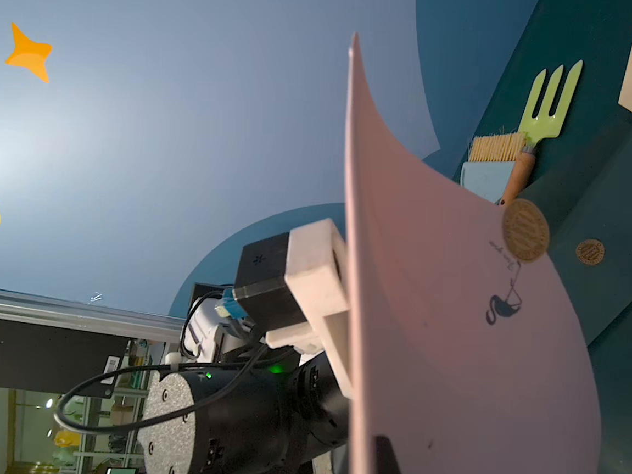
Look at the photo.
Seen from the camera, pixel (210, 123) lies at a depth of 594 mm.
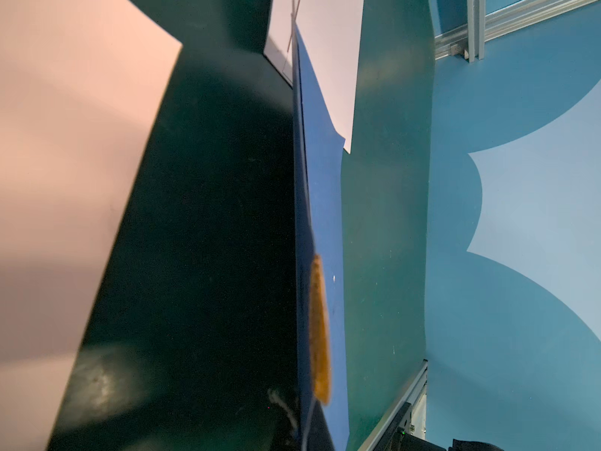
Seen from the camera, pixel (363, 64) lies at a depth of 250 mm.
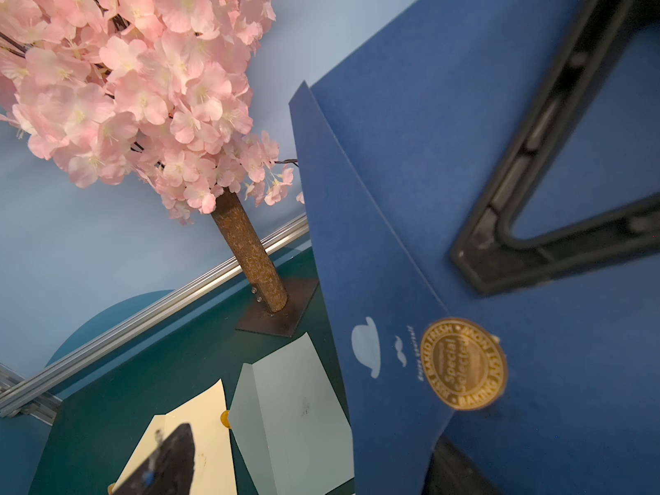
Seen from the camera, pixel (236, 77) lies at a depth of 231 mm.
